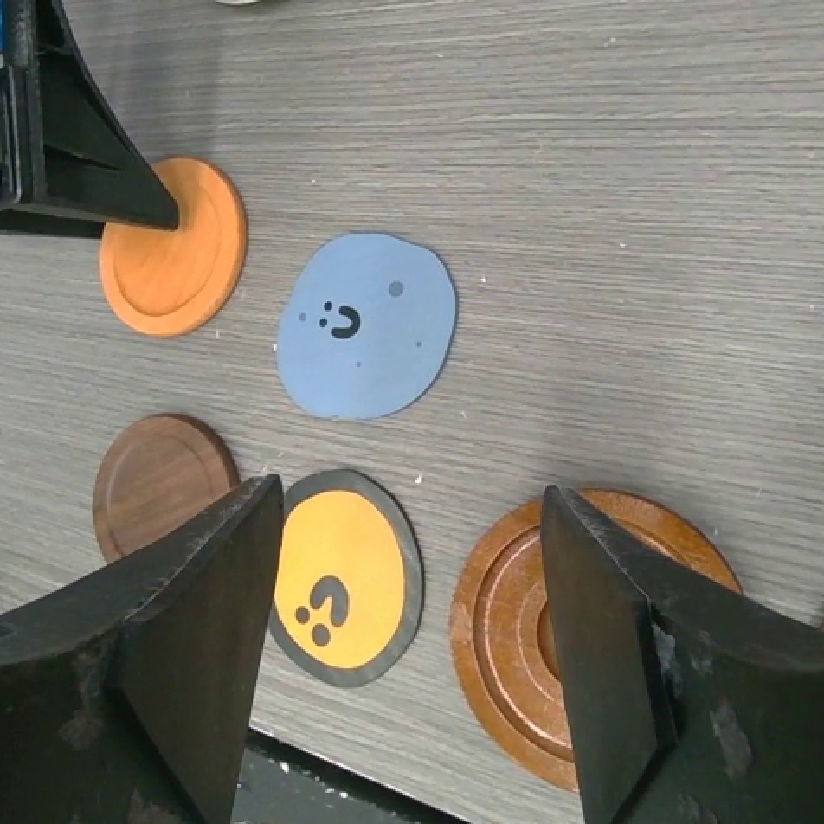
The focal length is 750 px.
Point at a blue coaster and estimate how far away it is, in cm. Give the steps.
Location: (367, 324)
Endpoints: (334, 418), (399, 239)
Size in pixels = sqrt((399 - 334)^2 + (418 - 239)^2) = 190 px
Physical size ≈ 8.3 cm
Depth = focal length * physical size / size in pixels = 750 * 8.3 / 190 = 32.8 cm
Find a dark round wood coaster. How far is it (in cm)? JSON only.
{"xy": [168, 468], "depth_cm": 36.1}
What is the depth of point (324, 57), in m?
0.347
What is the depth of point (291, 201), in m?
0.349
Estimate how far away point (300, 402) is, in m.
0.337
